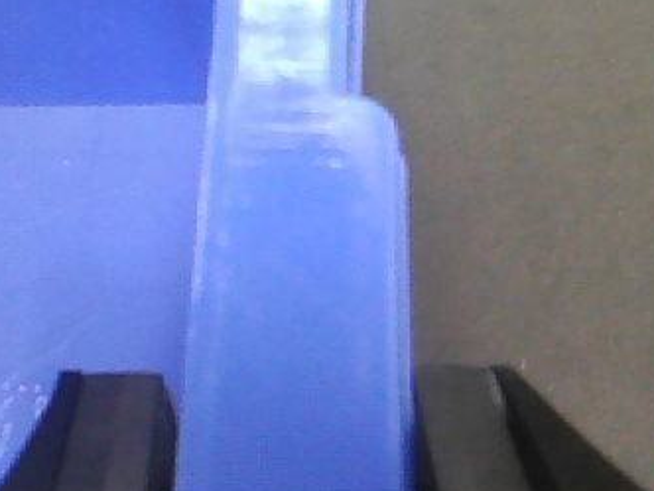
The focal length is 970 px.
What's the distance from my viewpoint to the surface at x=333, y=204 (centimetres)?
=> I'd say 10.7 cm.
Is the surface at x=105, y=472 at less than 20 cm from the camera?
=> yes
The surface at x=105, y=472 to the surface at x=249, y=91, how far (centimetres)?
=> About 4.5 cm.
